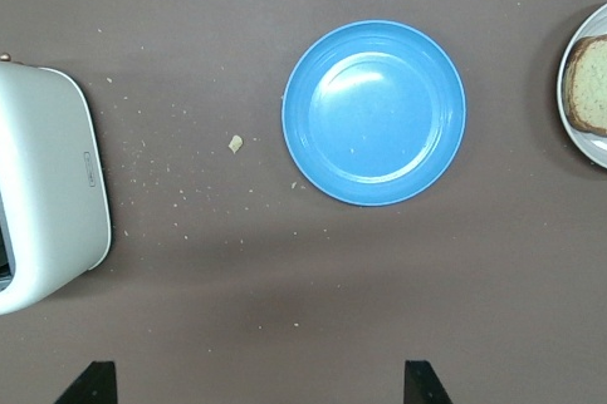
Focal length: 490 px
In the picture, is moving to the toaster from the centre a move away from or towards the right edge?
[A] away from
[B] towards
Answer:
[A]
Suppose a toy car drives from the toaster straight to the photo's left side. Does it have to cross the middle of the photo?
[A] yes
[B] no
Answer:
[B]
